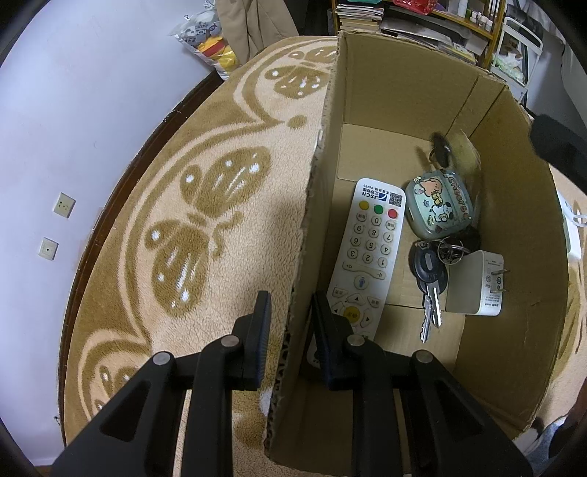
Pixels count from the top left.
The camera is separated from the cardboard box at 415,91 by 141 mm.
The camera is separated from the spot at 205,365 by 63 mm.
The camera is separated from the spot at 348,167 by 193 mm.
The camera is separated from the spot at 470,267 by 127 mm.
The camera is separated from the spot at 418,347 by 148 mm.
